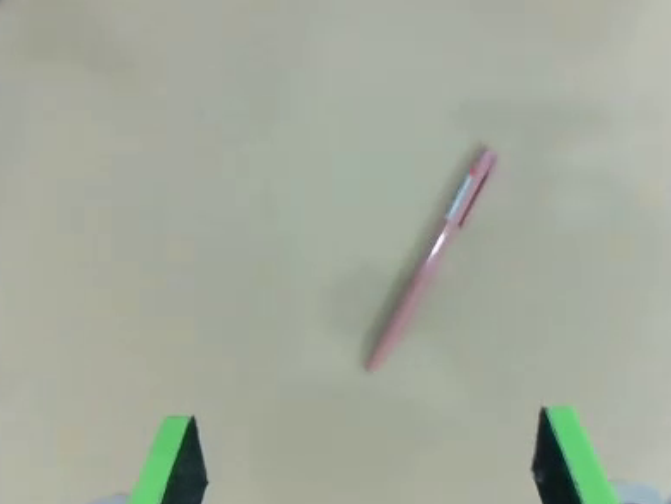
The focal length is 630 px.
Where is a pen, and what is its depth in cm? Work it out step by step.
Location: (475, 178)
Opposite edges: (372, 370), (490, 152)
Apparent size = √((490 − 372)² + (370 − 152)²) = 248 px
Real size ≈ 13.7 cm
Depth = focal length × real size / apparent size = 630 × 13.7 / 248 = 34.8 cm
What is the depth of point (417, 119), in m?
0.33
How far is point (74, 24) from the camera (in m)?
0.31
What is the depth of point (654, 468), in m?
0.37
